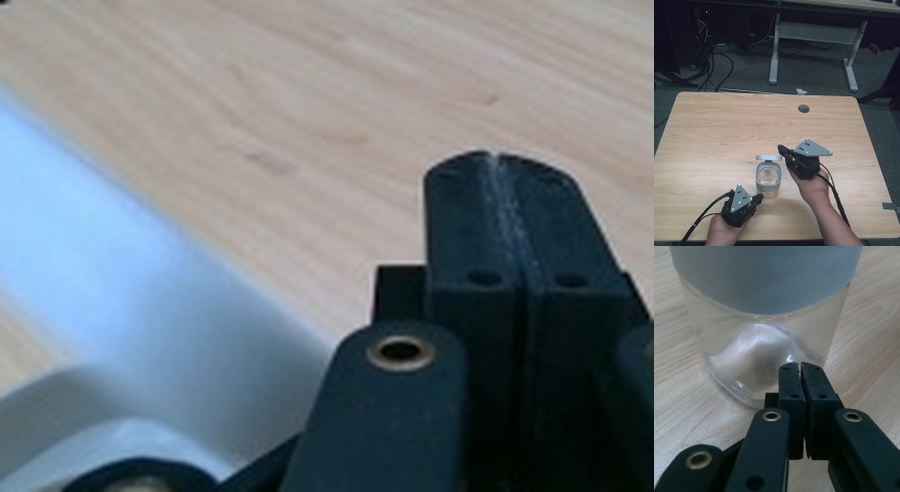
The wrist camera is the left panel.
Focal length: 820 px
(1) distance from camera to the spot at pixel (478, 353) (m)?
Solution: Around 0.080 meters.
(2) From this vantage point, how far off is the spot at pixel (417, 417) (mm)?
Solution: Around 65 millimeters.
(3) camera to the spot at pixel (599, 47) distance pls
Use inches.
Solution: Around 16.5 inches.
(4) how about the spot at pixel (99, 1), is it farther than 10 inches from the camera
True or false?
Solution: True.
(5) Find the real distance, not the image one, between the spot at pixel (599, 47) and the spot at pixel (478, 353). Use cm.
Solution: Around 38.1 centimeters.
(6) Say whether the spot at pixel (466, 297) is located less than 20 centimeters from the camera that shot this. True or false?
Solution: True.
